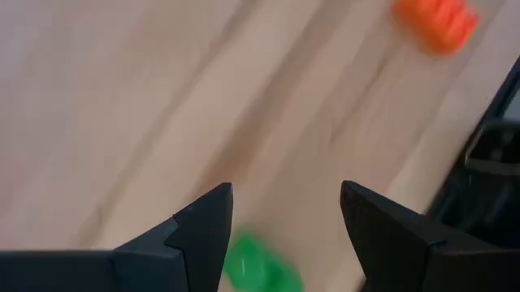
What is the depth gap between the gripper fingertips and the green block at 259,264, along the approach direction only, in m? 0.047 m
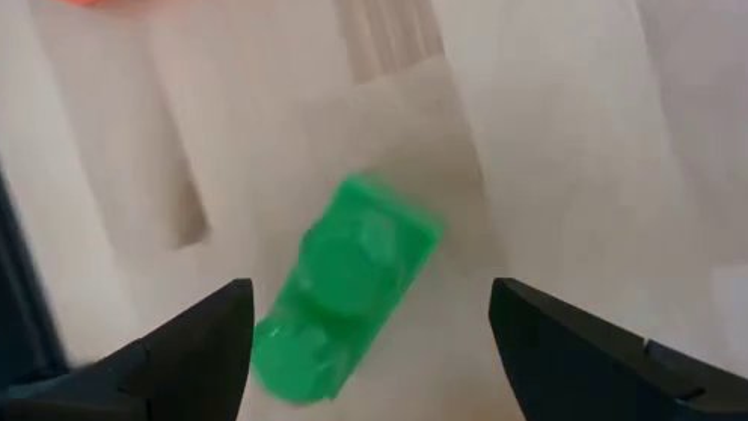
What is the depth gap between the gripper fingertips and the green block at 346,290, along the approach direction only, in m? 0.012 m
